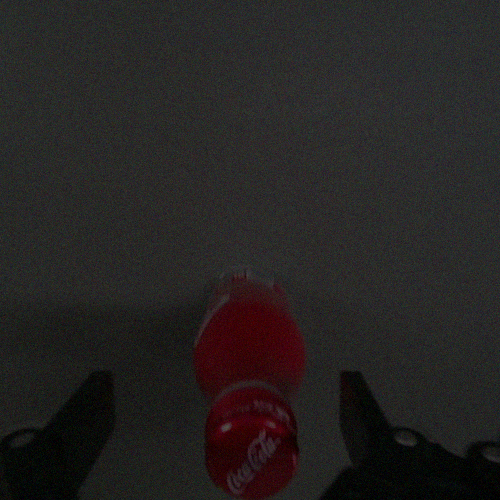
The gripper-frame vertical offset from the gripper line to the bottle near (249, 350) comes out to 9 mm up.
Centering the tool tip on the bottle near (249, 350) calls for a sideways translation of 10 mm right.
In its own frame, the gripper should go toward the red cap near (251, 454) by 11 mm right and 1 mm down.
